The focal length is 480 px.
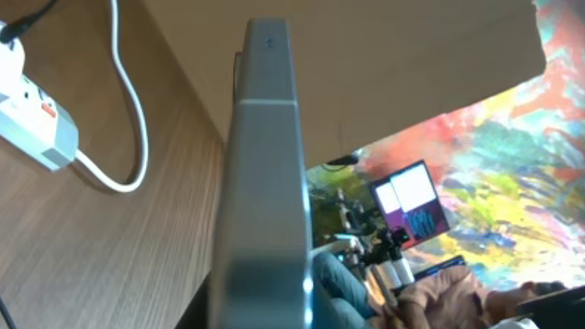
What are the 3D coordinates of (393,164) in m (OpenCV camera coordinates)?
(0.581, -0.005, 2.841)

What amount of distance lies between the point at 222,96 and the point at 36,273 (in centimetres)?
62.3

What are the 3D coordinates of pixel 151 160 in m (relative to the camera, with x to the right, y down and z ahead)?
(-0.197, -0.006, 0.655)

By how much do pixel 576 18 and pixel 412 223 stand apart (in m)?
1.425

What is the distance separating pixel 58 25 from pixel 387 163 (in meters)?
2.443

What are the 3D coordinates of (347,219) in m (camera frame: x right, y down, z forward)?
(0.284, 0.282, 2.573)

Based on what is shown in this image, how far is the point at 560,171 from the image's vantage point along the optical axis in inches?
117.44

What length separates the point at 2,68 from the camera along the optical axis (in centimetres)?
34.1

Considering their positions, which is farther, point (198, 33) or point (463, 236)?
point (463, 236)

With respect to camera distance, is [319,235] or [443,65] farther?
[319,235]

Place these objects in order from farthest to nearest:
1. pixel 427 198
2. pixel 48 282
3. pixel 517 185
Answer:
pixel 517 185 > pixel 427 198 > pixel 48 282

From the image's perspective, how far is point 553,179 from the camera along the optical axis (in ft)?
9.830

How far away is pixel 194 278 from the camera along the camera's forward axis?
657 millimetres

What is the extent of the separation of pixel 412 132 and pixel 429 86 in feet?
6.034

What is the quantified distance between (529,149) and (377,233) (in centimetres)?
125.1

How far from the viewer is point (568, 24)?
263.7cm

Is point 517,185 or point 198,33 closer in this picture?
point 198,33

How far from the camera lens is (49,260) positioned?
1.332 ft

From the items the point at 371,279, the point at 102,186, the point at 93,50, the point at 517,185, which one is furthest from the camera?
the point at 517,185

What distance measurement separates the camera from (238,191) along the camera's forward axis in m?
0.059

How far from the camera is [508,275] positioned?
10.591 ft

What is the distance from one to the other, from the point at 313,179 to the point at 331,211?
239mm

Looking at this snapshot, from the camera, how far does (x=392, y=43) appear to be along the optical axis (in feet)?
3.035
